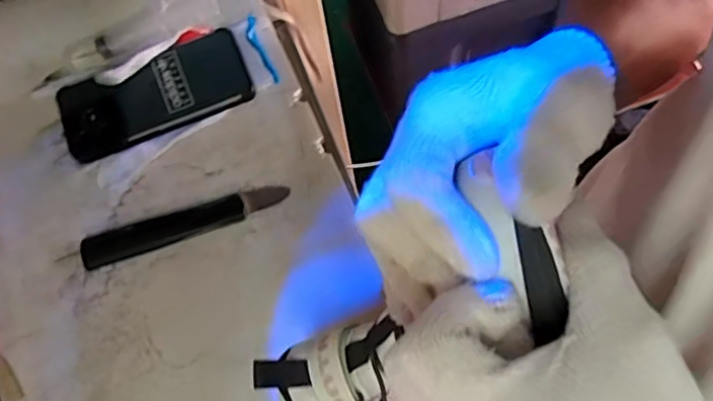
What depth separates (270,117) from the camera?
546mm

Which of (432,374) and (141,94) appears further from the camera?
(141,94)

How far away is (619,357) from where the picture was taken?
0.747 feet

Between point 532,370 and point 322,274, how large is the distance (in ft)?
0.896

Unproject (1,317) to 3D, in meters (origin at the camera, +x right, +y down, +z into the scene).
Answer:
(-0.277, 0.091, 0.480)

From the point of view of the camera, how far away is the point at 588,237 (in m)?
0.257

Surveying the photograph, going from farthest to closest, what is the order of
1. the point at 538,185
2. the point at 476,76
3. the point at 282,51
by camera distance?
the point at 282,51 → the point at 476,76 → the point at 538,185

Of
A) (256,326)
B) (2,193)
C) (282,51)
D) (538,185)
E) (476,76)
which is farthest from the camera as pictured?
(282,51)

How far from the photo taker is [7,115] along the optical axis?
1.813 ft

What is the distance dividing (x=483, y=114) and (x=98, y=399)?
13.94 inches

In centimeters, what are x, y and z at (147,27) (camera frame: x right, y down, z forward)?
(-18.8, -15.5, 55.4)

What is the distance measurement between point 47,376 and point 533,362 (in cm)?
38.4

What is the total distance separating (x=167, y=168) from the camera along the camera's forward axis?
0.524 m

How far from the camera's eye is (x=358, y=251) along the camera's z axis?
1.597ft

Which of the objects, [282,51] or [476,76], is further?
[282,51]

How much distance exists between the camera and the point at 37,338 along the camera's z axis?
0.474 m

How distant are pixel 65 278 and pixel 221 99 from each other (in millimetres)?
194

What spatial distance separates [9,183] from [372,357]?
1.230 feet

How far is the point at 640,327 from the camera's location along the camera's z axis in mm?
233

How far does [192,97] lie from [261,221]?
129 mm

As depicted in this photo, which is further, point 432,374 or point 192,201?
point 192,201

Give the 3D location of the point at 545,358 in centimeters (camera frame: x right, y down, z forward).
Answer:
(7.0, 5.9, 22.9)

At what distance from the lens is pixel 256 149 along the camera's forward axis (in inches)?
20.99
